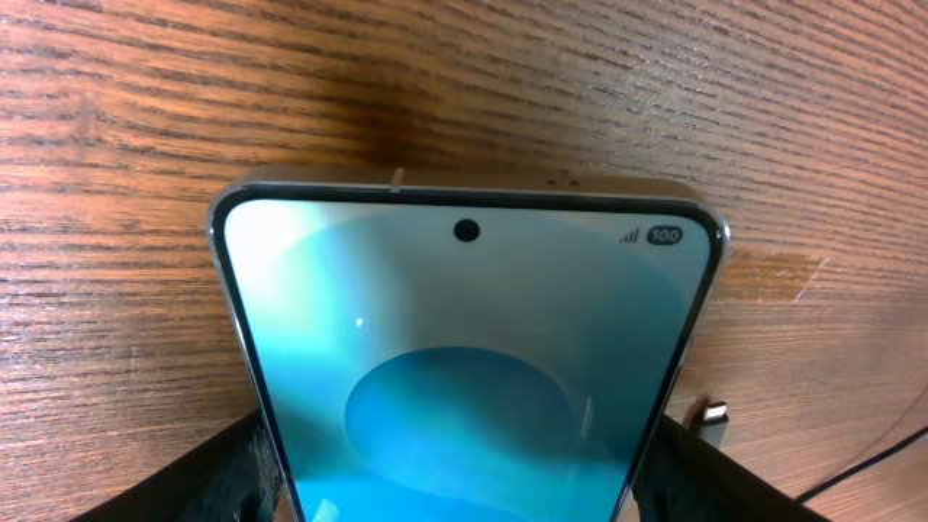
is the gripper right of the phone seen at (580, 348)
no
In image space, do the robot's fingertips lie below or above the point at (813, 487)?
above
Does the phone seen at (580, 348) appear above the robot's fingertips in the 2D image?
yes
